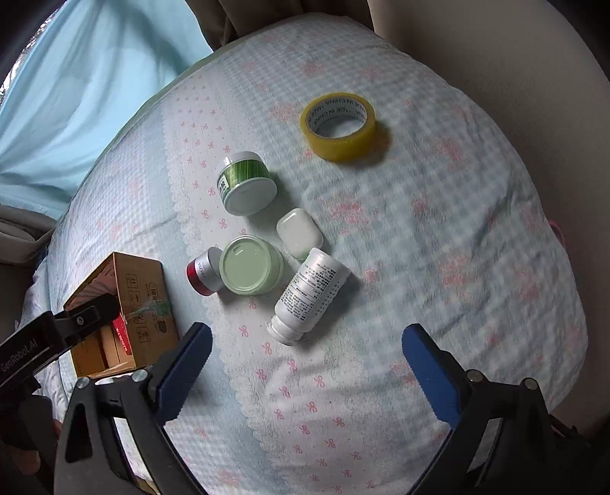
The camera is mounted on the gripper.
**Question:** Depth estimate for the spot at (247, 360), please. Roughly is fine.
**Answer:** 28 cm

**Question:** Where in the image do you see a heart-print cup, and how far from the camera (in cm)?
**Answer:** Not visible

